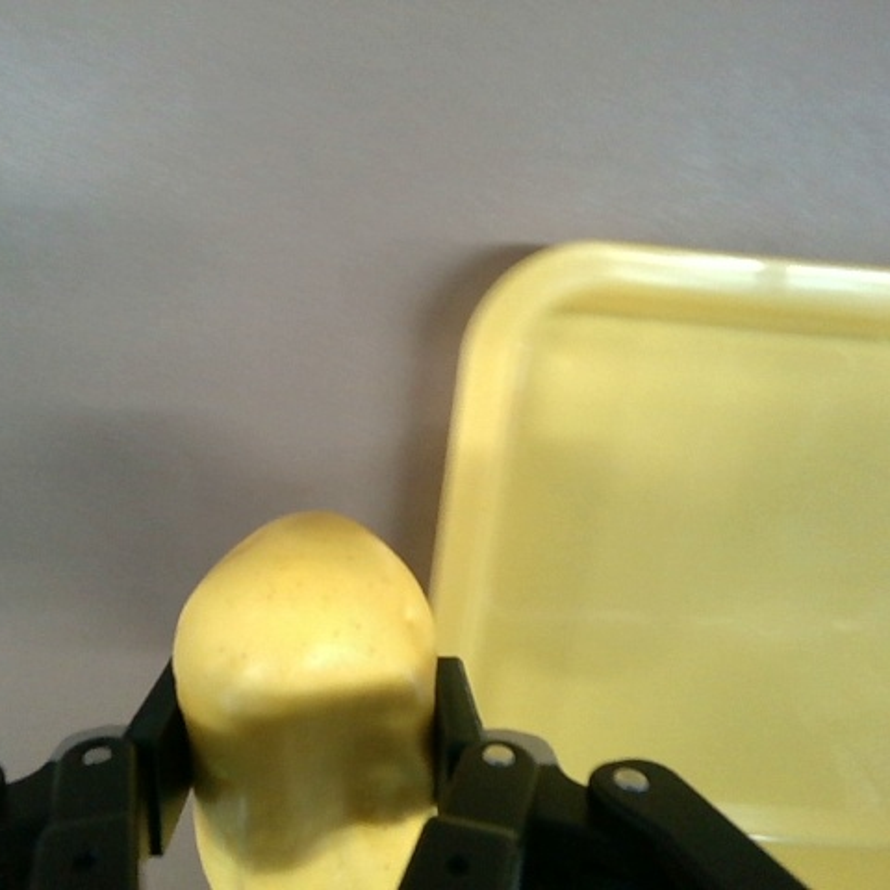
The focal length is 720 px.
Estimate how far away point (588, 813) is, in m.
0.11
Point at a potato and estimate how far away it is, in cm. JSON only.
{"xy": [299, 688], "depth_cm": 11.9}
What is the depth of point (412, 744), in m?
0.13
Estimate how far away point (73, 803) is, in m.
0.10
